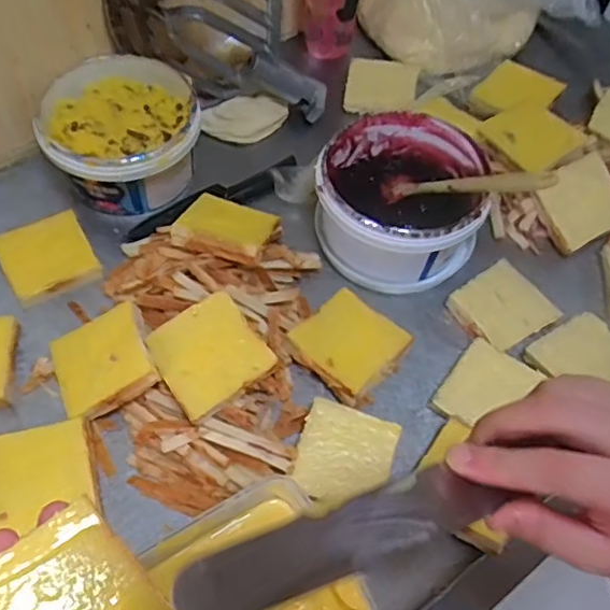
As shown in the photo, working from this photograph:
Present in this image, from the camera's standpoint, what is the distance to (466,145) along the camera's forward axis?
793 millimetres

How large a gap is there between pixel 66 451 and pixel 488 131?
0.68 m

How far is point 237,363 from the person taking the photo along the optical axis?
64.2cm

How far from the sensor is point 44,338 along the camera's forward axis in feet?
2.35

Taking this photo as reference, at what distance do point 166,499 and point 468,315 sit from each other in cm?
41.7

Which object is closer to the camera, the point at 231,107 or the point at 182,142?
the point at 182,142

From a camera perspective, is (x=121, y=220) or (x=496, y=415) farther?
(x=121, y=220)

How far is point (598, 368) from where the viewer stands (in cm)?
73.0

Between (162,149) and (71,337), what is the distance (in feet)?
0.85

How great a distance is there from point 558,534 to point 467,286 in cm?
51.4

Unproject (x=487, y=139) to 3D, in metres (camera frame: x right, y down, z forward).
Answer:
(0.247, -0.221, 0.866)

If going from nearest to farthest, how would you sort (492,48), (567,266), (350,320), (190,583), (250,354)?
(190,583), (250,354), (350,320), (567,266), (492,48)

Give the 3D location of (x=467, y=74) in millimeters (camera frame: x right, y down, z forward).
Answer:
(247, -349, 989)

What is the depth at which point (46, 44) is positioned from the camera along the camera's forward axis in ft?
2.55

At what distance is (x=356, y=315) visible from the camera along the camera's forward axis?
0.72 metres

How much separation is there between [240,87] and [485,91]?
401 millimetres

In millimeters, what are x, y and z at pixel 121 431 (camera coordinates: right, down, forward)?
(-207, 142, 650)

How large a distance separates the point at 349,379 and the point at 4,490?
38.7cm

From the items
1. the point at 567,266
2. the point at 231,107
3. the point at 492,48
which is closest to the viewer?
the point at 567,266

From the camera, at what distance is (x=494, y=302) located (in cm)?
75.5

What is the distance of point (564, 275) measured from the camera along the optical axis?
808mm

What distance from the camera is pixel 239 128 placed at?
2.951 ft

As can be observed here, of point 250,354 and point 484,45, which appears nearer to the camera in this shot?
point 250,354
